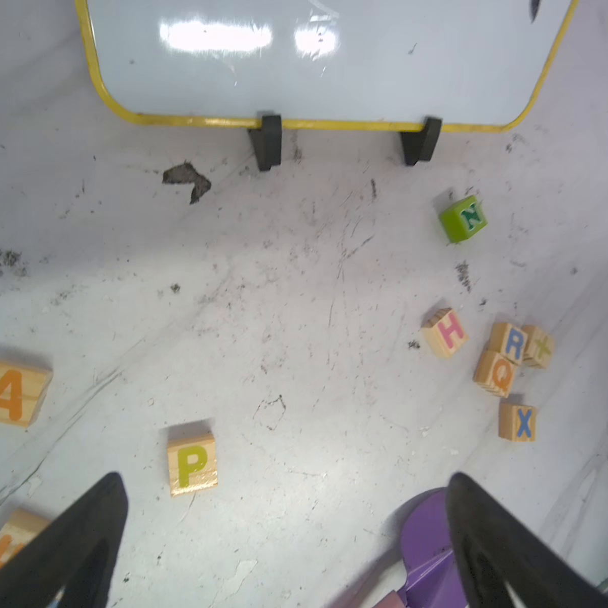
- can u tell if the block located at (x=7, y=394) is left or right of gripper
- Left.
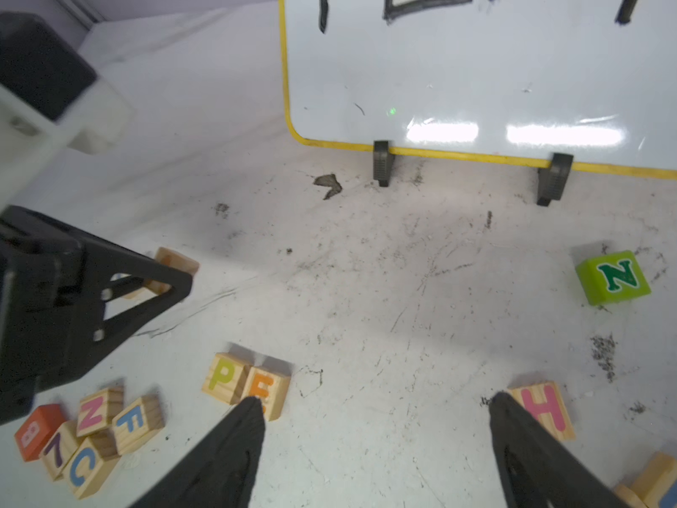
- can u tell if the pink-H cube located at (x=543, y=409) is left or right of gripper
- Right.
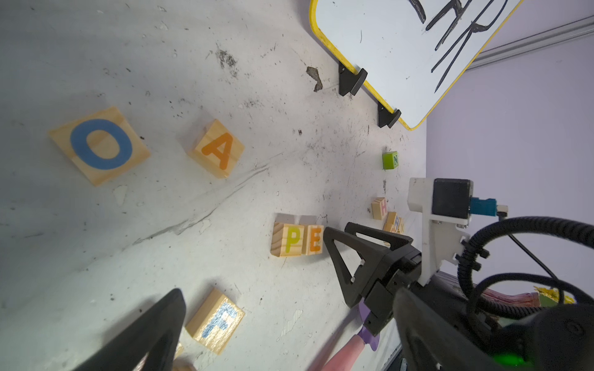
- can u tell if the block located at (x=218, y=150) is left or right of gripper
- Left.
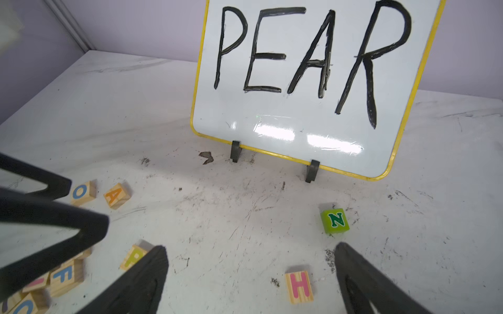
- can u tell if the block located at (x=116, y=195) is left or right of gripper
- Left.
